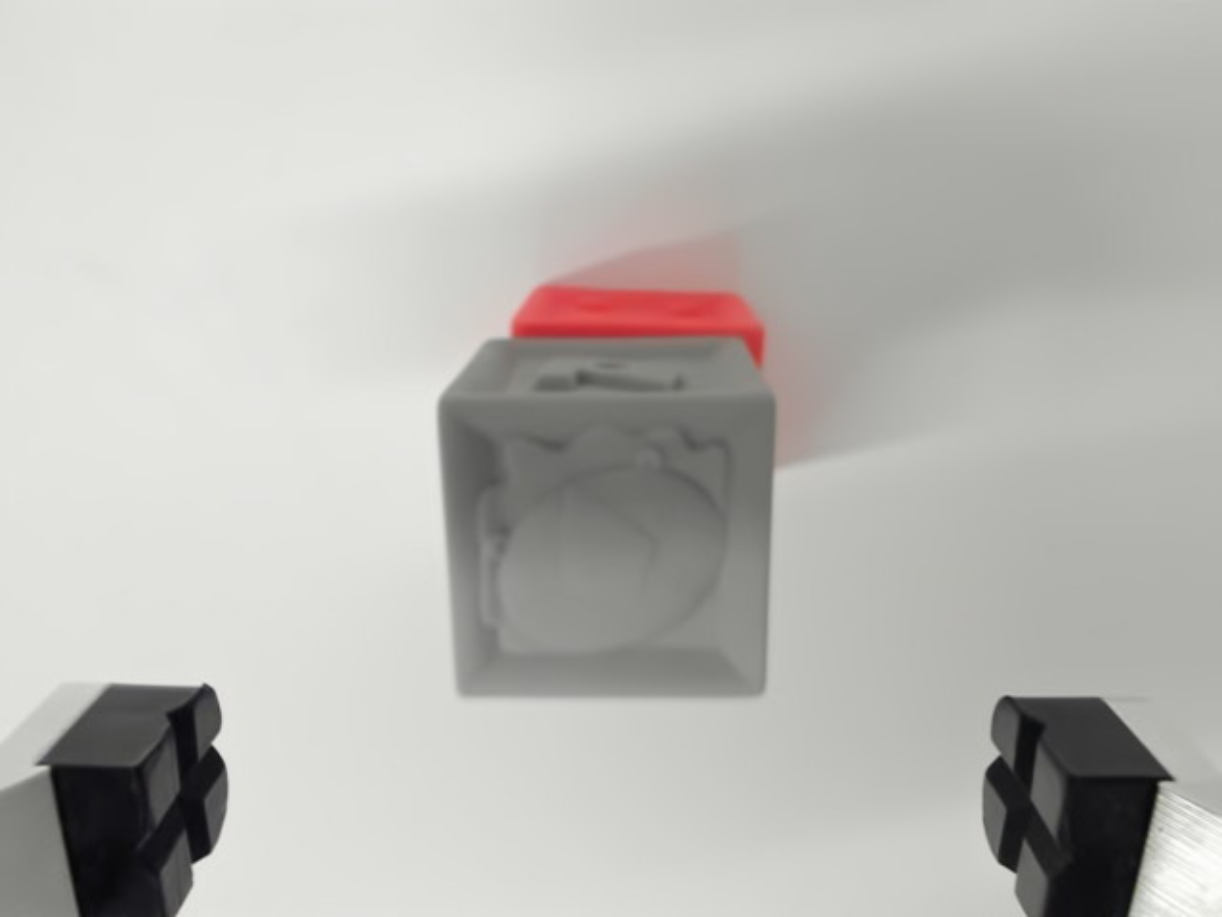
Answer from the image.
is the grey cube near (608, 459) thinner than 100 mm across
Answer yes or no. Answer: yes
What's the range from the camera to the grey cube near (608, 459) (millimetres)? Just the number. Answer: 161
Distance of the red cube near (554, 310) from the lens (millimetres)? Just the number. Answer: 230
